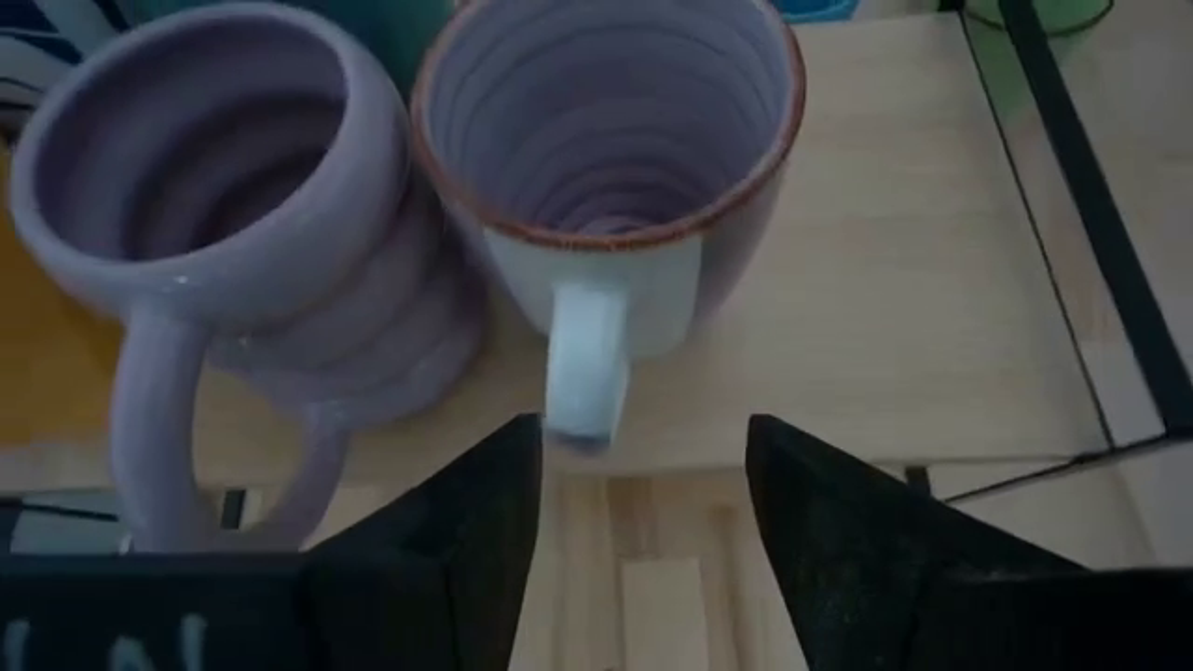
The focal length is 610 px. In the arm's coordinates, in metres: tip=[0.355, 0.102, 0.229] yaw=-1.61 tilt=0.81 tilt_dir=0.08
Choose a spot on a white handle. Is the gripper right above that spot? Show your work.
White handle: at (586, 353)
Going straight down, the gripper lands at: (678, 569)
Gap right in the picture ≈ -0.012 m
Gap up in the picture ≈ 0.013 m
Picture right, in the arm's axes = (cos(yaw), sin(yaw)) = (cos(-1.61), sin(-1.61)) = (-0.039, -0.999)
Picture up, in the arm's axes = (-sin(yaw), cos(yaw)) = (0.999, -0.039)
Move = gap right × picture right + gap up × picture up = -0.012 × (-0.039, -0.999) + 0.013 × (0.999, -0.039) = (0.013, 0.011) m
Goal = tip + move = (0.355, 0.102) + (0.013, 0.011) = (0.368, 0.113) m
Length of the move = √(0.013² + 0.011²) = 0.017 m
Lined up (within 0.02 m)? 0.017 < 0.02, so yes
